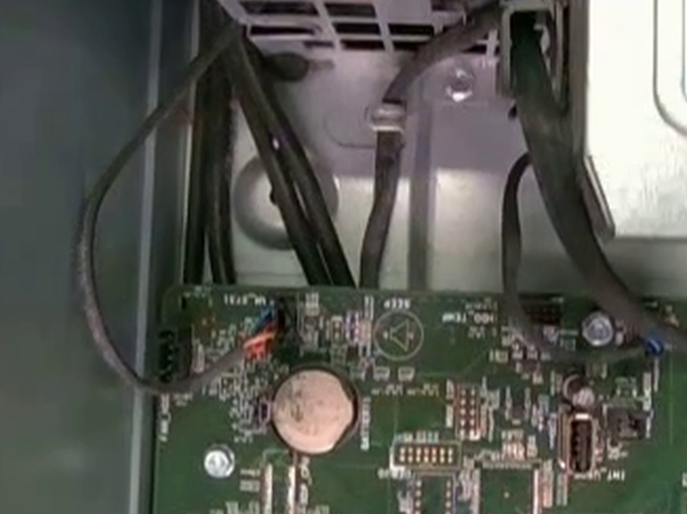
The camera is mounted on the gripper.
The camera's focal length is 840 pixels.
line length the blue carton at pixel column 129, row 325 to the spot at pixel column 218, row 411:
Not in view
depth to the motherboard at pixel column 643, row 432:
200 millimeters
